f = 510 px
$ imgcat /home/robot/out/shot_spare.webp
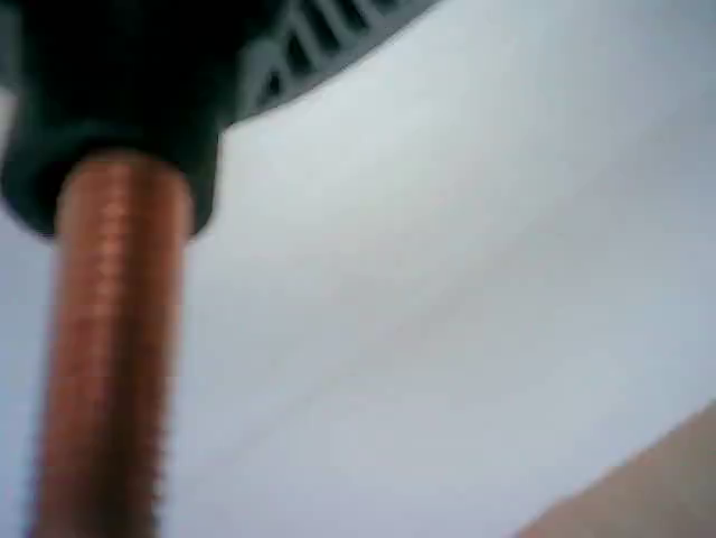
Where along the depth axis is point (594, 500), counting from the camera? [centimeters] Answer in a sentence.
Point (594, 500) lies at roughly 22.0 centimetres from the camera.
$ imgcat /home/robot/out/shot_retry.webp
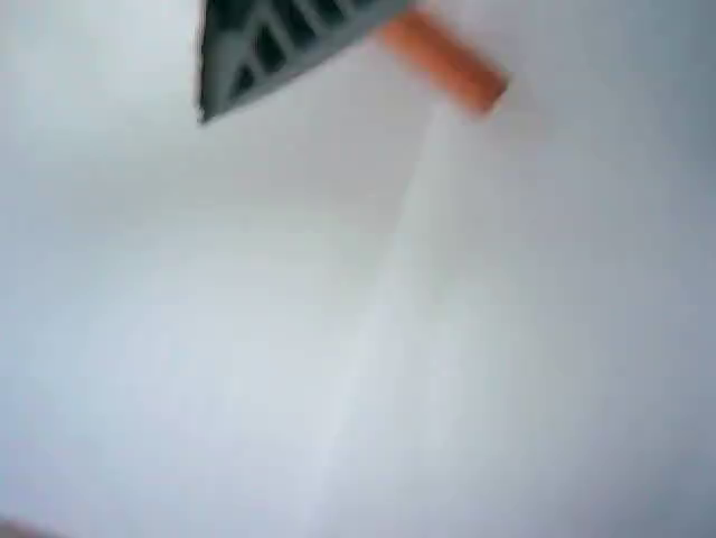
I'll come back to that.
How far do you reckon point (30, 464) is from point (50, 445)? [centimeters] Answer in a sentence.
Point (30, 464) and point (50, 445) are 0.8 centimetres apart.
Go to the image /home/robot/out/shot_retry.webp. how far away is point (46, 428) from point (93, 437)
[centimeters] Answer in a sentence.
distance from point (93, 437) to point (46, 428) is roughly 1.6 centimetres
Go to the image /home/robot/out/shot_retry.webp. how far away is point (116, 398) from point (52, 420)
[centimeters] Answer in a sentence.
Measured point to point, point (52, 420) and point (116, 398) are 2.2 centimetres apart.
